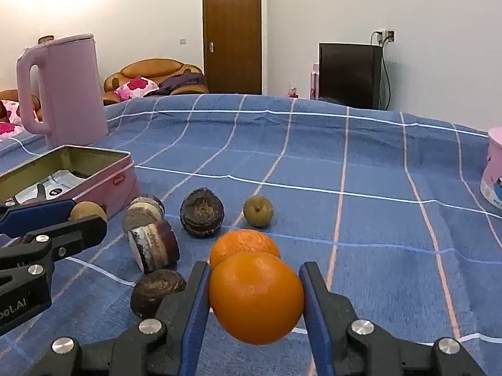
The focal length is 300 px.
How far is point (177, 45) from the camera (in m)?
3.880
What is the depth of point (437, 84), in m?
1.152
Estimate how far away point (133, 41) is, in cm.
369.0
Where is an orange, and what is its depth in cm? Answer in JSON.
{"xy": [256, 293], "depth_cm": 9.7}
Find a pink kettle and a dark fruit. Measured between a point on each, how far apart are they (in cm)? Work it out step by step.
Pink kettle: pixel (68, 75), depth ~ 43.6 cm
Dark fruit: pixel (202, 212), depth ~ 24.6 cm
Difference across the image ~ 37.5 cm
Depth difference = 43.6 - 24.6 = 19.0 cm
Total distance = sqrt(difference across the image**2 + depth difference**2) = sqrt(37.5**2 + 19.0**2) = 42.0 cm
